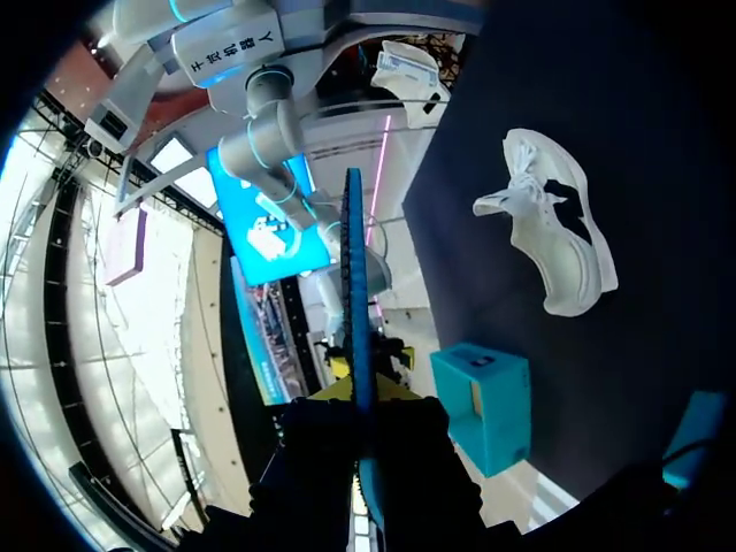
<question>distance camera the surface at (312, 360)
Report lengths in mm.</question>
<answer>about 6631 millimetres</answer>
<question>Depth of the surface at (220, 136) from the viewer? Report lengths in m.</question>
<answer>about 2.186 metres</answer>
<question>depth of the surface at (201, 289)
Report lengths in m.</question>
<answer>about 5.002 metres</answer>
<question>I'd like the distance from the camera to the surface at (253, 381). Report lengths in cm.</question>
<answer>about 579.4 centimetres</answer>
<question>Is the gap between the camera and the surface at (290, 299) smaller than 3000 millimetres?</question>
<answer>no</answer>
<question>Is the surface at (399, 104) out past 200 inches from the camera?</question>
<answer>no</answer>
